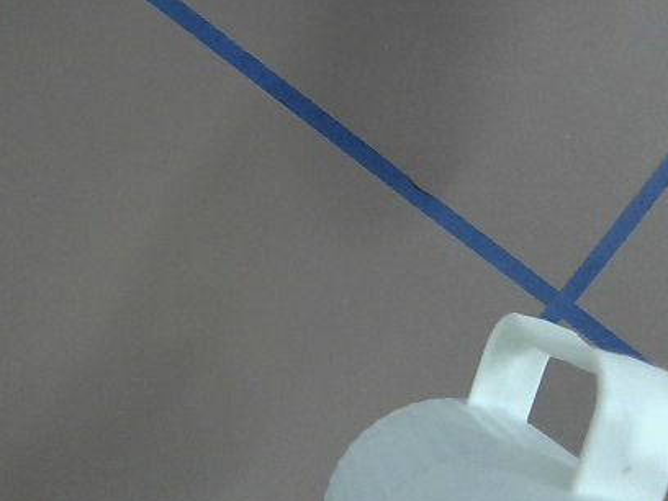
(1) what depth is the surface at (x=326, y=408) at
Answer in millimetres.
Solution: Estimated at 401 millimetres.
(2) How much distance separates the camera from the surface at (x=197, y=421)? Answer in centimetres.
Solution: Around 40.2 centimetres.
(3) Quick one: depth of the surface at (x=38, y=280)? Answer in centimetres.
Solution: Roughly 39.5 centimetres.
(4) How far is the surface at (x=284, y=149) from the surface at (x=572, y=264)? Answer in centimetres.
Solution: Estimated: 15.8 centimetres.
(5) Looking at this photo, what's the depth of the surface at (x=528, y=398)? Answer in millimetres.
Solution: It's roughly 243 millimetres from the lens.
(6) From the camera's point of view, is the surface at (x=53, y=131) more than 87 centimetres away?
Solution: No
